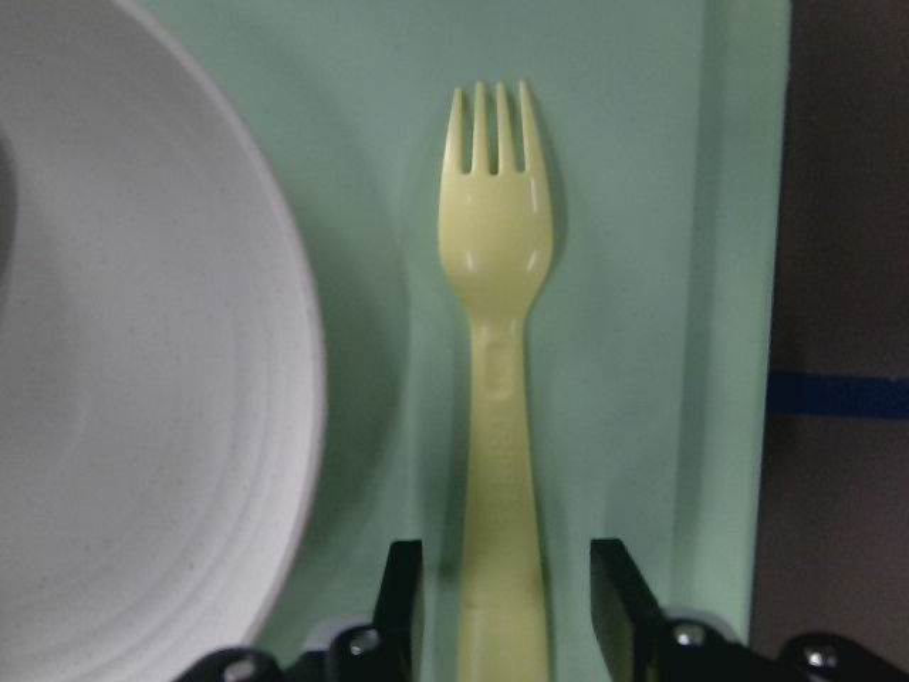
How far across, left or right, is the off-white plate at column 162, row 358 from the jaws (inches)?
3.3 inches left
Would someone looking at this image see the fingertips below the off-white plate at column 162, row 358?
Yes
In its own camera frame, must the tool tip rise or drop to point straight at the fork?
Up
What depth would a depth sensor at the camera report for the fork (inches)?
6.2 inches
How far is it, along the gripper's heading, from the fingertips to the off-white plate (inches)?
0.2 inches
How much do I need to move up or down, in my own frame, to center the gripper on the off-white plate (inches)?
2.1 inches up
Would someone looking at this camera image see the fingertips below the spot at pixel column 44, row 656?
No
